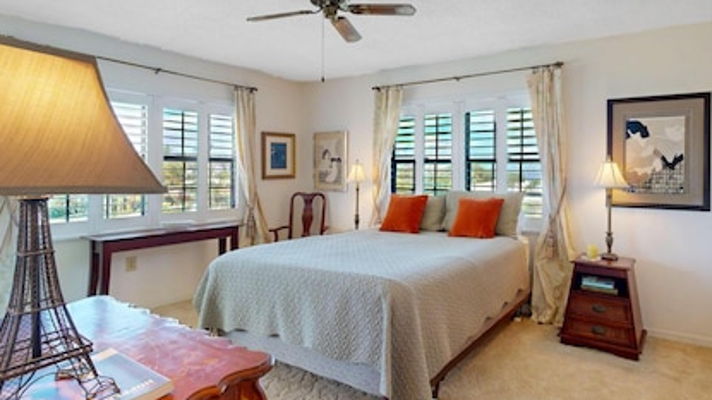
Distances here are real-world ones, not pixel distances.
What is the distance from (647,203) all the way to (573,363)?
1401 mm

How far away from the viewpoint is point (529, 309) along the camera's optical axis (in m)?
3.59

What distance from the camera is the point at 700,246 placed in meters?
2.77

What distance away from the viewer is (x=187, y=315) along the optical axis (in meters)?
4.11

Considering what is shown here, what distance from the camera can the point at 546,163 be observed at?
3421mm

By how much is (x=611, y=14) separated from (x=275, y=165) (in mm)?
3949

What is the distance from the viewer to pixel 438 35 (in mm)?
3304

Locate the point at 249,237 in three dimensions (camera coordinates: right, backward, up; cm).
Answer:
(-113, -493, -40)

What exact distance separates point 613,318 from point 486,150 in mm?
1867

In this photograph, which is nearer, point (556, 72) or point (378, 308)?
point (378, 308)

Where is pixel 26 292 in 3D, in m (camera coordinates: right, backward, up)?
(-0.68, -1.02, -0.19)

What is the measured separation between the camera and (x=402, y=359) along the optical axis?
212 cm

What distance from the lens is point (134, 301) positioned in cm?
430

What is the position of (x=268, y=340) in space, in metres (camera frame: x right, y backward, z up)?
(-0.50, -2.76, -0.86)

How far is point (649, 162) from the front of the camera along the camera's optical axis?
9.60 ft

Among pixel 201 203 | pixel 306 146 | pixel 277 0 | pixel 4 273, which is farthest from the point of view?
pixel 306 146

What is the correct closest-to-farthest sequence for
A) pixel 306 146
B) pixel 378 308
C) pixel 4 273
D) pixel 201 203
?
pixel 378 308
pixel 4 273
pixel 201 203
pixel 306 146

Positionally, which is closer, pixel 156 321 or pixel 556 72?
pixel 156 321

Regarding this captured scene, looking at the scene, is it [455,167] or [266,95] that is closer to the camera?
[455,167]

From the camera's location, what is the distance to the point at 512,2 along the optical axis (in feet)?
8.43

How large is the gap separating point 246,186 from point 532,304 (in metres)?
3.26

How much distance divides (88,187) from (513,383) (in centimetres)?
245

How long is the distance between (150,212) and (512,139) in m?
3.54
